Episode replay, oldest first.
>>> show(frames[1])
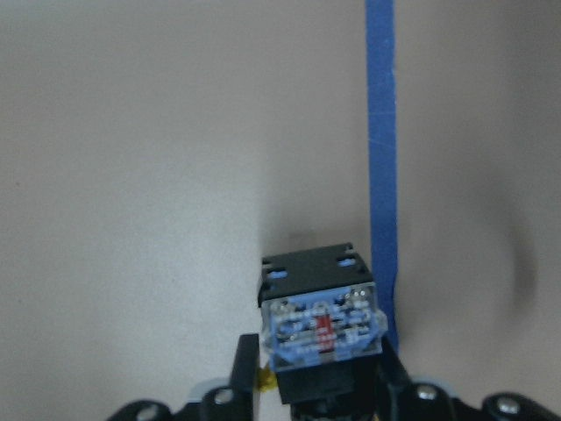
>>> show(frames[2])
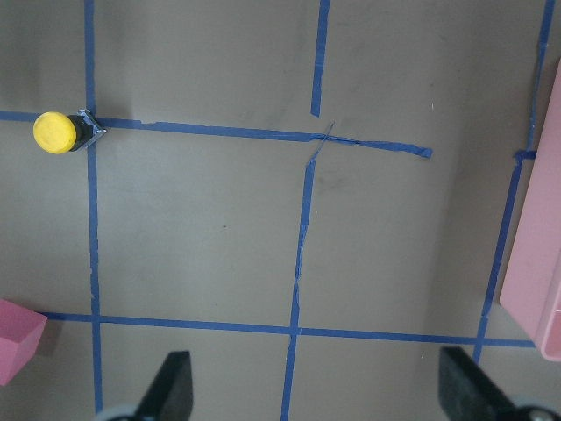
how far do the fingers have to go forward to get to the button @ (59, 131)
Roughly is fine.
Roughly 22 cm.
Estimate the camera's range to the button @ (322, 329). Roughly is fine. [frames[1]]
Close to 12 cm.
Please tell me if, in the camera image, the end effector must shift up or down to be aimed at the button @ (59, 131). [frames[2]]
Direction: up.
